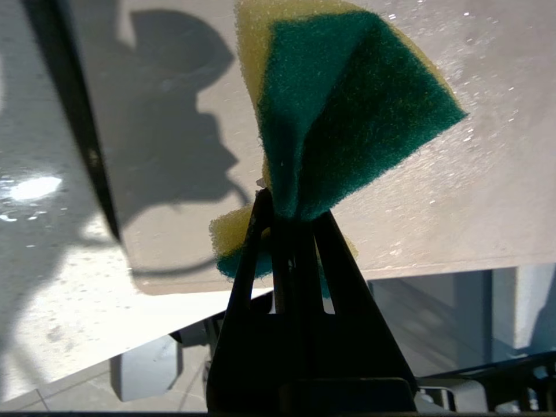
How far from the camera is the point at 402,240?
1.276ft

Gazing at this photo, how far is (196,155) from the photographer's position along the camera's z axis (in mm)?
324

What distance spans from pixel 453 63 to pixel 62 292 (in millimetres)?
389

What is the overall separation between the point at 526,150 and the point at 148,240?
373mm

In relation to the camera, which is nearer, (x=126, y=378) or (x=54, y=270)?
(x=54, y=270)

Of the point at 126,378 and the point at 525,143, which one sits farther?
the point at 126,378

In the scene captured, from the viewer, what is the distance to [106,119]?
289mm

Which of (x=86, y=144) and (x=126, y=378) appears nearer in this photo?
(x=86, y=144)

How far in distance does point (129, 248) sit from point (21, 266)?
0.278 ft

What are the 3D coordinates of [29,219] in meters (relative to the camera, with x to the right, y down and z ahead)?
(-0.198, 0.009, 0.285)

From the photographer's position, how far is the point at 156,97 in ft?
0.980

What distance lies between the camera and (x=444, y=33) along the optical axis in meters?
0.328

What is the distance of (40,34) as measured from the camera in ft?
0.865

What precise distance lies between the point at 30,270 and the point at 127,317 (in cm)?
9.1

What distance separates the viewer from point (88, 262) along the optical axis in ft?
1.015

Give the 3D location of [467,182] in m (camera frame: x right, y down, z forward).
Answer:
(0.191, -0.026, 0.390)

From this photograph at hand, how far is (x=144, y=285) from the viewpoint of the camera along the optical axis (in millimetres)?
334

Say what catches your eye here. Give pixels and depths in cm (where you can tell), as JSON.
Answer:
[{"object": "sponge", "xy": [348, 109]}, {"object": "wet board", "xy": [493, 173], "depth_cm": 38.9}]
